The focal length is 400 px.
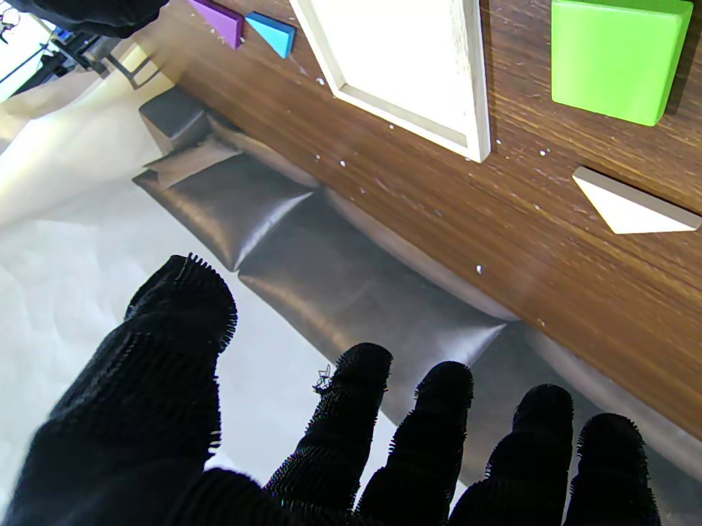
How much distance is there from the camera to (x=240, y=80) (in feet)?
1.98

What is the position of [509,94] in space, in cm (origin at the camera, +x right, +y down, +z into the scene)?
(9.0, -9.5, 22.2)

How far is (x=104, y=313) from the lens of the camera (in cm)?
77.7

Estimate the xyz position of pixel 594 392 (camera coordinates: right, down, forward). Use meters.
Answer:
(0.295, 0.157, 0.452)

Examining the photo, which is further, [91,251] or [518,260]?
[91,251]

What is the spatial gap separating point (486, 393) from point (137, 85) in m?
1.11

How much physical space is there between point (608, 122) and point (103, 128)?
1.15 metres

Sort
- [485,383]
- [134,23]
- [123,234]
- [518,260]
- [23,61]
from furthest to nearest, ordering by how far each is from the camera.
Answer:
1. [23,61]
2. [123,234]
3. [485,383]
4. [518,260]
5. [134,23]

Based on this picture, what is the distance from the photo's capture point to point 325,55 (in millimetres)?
332

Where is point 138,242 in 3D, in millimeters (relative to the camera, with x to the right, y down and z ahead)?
(-415, -40, 830)

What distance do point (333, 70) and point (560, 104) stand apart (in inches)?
8.01

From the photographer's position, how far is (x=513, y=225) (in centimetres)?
33.2

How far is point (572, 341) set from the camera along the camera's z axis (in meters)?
0.44

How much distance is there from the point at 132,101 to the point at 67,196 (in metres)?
0.29

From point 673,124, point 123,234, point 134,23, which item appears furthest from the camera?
point 123,234

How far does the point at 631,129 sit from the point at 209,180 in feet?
2.60

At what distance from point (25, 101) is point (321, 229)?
101.4 cm

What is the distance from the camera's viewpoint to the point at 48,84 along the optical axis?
116.7 centimetres

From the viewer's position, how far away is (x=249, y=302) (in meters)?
0.68

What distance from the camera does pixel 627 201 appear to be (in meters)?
0.20

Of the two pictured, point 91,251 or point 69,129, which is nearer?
point 91,251

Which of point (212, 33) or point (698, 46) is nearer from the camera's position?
point (698, 46)

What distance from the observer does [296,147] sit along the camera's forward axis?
65.5cm
